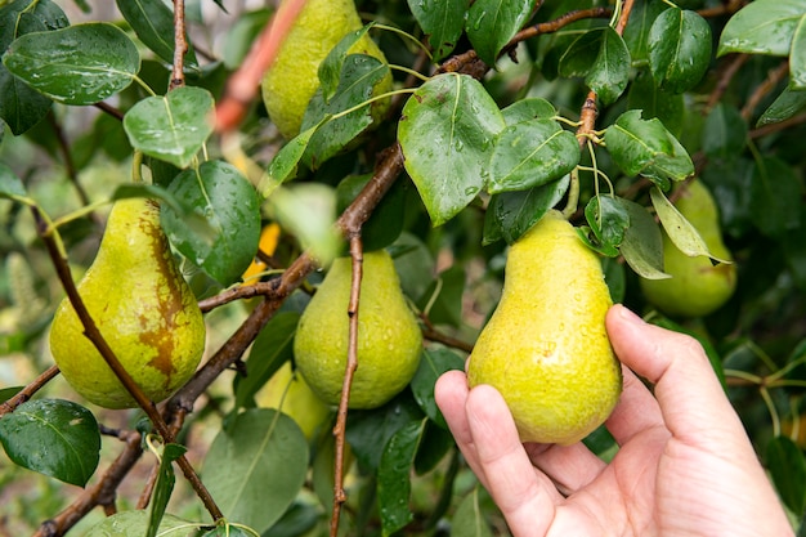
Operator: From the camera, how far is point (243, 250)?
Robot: 463 mm
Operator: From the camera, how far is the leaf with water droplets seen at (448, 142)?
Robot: 486 mm
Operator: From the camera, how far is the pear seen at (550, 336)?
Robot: 483 mm
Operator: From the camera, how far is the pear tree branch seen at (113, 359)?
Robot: 459 mm
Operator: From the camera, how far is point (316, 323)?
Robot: 601 mm
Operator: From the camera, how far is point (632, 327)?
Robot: 488 mm
